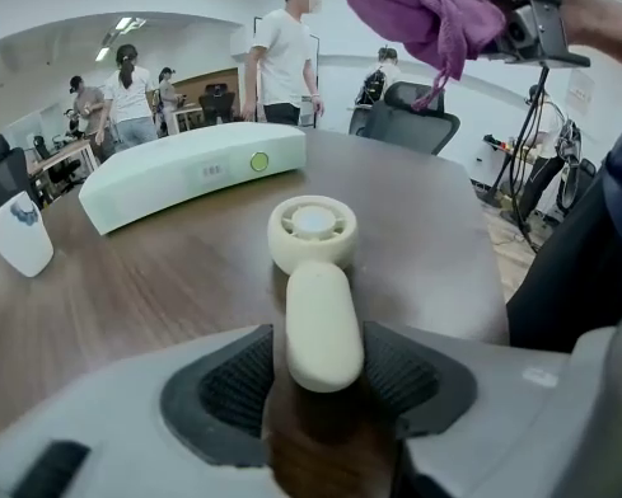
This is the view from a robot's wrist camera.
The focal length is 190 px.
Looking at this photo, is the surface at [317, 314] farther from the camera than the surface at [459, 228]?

No.

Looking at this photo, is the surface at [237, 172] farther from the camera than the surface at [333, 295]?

Yes.

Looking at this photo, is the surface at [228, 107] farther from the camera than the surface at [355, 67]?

Yes.

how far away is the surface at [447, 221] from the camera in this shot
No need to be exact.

225 mm.

